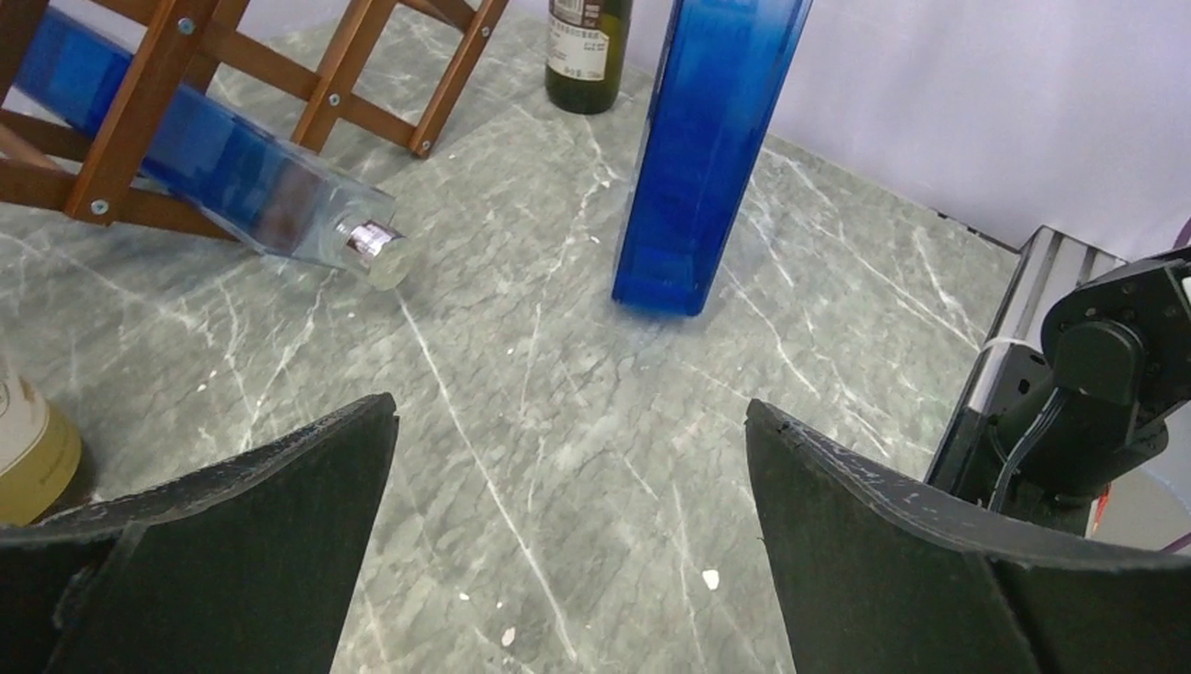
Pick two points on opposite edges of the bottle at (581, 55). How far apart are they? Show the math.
True size ≈ 6.9 cm
Edges: (548, 54), (623, 58)
Apparent size = √((623 − 548)² + (58 − 54)²) = 75 px
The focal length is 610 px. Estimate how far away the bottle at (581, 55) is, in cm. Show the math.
Depth = focal length × true size ÷ apparent size = 610 × 6.9 ÷ 75 = 56.1 cm
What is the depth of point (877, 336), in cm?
44.4
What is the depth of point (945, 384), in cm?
42.2
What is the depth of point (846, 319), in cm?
45.1
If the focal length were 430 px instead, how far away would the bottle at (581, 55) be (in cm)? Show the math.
Depth = focal length × true size ÷ apparent size = 430 × 6.9 ÷ 75 = 39.6 cm
